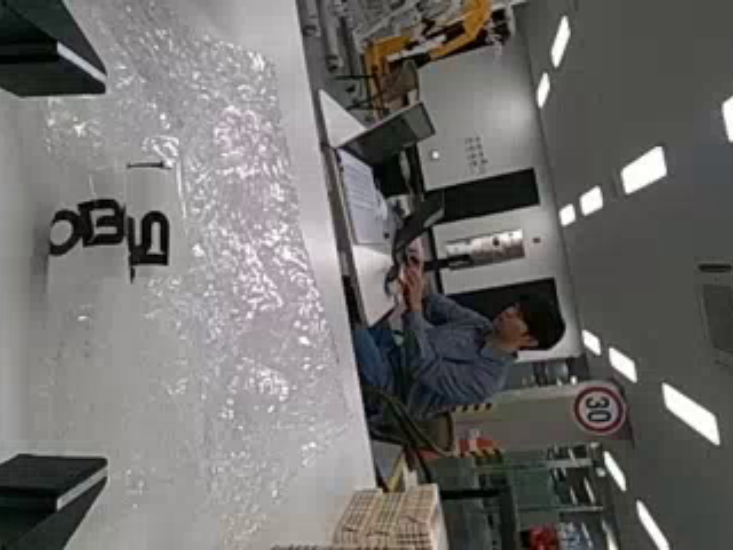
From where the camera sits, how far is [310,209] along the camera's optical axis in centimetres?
61.7

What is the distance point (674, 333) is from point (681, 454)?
56.40 inches

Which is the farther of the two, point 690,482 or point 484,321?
point 690,482

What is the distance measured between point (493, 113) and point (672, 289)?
592.9 cm

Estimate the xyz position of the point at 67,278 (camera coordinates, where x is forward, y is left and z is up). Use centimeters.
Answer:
(20.9, 12.9, -0.2)

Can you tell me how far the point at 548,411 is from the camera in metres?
7.693

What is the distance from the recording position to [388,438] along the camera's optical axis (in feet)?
6.878

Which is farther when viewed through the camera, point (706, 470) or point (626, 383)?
point (626, 383)

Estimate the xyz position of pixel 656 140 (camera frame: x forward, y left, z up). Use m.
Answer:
(4.602, -2.633, 1.221)

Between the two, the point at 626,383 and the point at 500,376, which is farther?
the point at 626,383

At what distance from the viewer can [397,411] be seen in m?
1.915

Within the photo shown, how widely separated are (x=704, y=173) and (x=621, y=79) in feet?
6.229

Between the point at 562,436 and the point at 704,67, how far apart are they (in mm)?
5648

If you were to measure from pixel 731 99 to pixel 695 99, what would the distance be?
0.634 m

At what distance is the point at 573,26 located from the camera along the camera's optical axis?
6466 mm

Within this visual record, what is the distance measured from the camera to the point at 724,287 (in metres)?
3.725

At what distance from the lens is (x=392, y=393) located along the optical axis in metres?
1.935

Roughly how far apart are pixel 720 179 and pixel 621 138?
2.155m

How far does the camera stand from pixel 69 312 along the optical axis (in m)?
0.210

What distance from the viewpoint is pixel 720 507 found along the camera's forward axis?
184.27 inches

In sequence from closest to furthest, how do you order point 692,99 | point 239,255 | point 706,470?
point 239,255, point 692,99, point 706,470

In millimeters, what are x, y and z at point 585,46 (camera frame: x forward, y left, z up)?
(6228, -2705, 2829)

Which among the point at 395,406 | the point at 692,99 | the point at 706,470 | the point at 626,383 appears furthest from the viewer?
the point at 626,383
